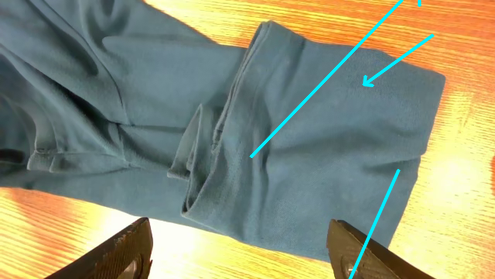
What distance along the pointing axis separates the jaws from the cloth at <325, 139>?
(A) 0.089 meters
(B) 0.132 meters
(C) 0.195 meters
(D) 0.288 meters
(B)

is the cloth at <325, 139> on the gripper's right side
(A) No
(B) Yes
(B)

